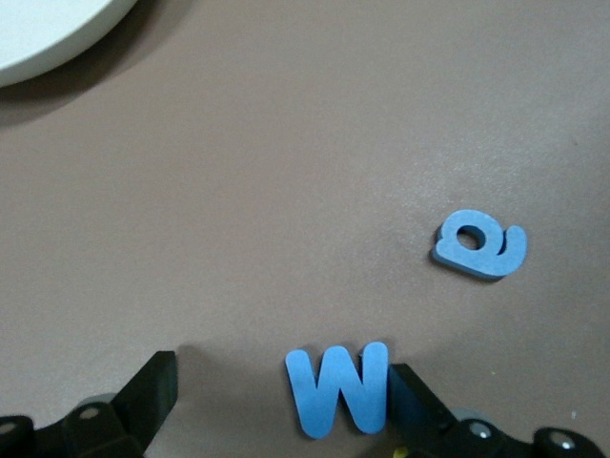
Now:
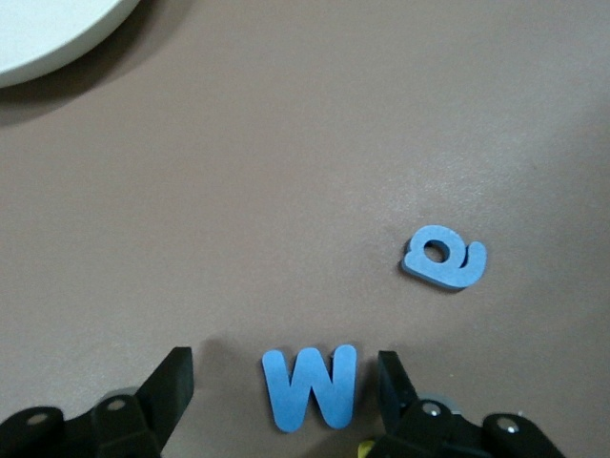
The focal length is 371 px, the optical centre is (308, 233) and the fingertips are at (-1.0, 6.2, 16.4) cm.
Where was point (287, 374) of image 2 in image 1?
[313, 375]
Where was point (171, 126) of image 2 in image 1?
[180, 117]
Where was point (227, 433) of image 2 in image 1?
[248, 441]
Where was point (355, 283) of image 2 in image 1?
[383, 276]
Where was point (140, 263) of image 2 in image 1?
[153, 262]
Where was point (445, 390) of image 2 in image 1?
[487, 390]
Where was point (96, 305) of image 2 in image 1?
[109, 307]
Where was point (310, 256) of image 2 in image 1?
[332, 248]
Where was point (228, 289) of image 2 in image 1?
[246, 286]
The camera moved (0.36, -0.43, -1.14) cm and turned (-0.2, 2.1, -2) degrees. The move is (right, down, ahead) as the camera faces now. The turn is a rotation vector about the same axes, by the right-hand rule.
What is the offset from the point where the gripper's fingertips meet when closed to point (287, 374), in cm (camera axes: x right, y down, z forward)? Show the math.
In image 1: (313, 375)
Lens distortion: small
Corrected for the turn = (313, 375) rotated by (0.2, -2.1, 2) degrees = (294, 373)
Disparity in x = 294 - 287 = 7 px, too small to triangulate
Depth by eye ≈ 15.1 cm
Right of the camera = (x - centre x) × depth / focal length = (287 - 308) × 15.1 / 371 = -0.9 cm
Down from the camera = (y - centre y) × depth / focal length = (374 - 233) × 15.1 / 371 = 5.7 cm
Offset = (right, down, depth) - fingertips = (-0.9, 5.7, 15.1) - (-1.0, 6.2, 16.4) = (0.1, -0.5, -1.3) cm
Between the fingers? yes
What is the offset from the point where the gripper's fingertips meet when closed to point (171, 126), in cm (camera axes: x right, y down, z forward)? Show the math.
In image 1: (180, 117)
Lens distortion: small
Corrected for the turn = (180, 117) rotated by (0.2, -2.1, 2) degrees = (169, 109)
Disparity in y = 109 - 126 = -17 px
Pixels from centre = 109 - 233 = -124 px
Depth = (focal length × move down - pixels from centre × move ahead) / disparity = (371 × (-0.43) - (-124) × (-1.14)) / (-17) = (-159.53 - 141.36) / (-17) = -300.89 / (-17) = 17.7 cm
Right of the camera = (x - centre x) × depth / focal length = (171 - 308) × 17.7 / 371 = -6.5 cm
Down from the camera = (y - centre y) × depth / focal length = (126 - 233) × 17.7 / 371 = -5.1 cm
Offset = (right, down, depth) - fingertips = (-6.5, -5.1, 17.7) - (-1.0, 6.2, 16.4) = (-5.5, -11.3, 1.3) cm
Between the fingers? no
